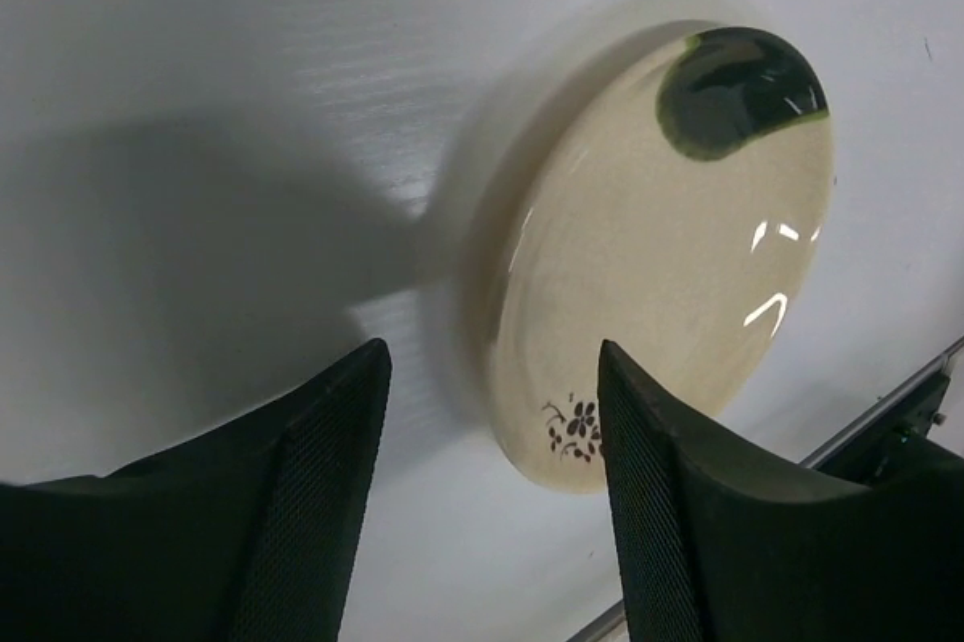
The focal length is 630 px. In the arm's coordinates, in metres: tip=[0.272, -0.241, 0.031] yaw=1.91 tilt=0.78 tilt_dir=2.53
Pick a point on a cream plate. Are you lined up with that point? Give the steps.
Cream plate: at (663, 242)
Going straight down, the gripper lands at: (444, 319)
Error right in the image ≈ 0.080 m
Error up in the image ≈ 0.002 m
Image right, in the arm's axes = (cos(yaw), sin(yaw)) = (cos(1.91), sin(1.91)) = (-0.333, 0.943)
Image up, in the arm's axes = (-sin(yaw), cos(yaw)) = (-0.943, -0.333)
Move = error right × image right + error up × image up = 0.080 × (-0.333, 0.943) + 0.002 × (-0.943, -0.333) = (-0.029, 0.075) m
Target = tip + move = (0.272, -0.241) + (-0.029, 0.075) = (0.243, -0.166) m
Length of the move = √((-0.029)² + 0.075²) = 0.080 m
Lined up (within 0.02 m)? 0.080 ≥ 0.02, so no
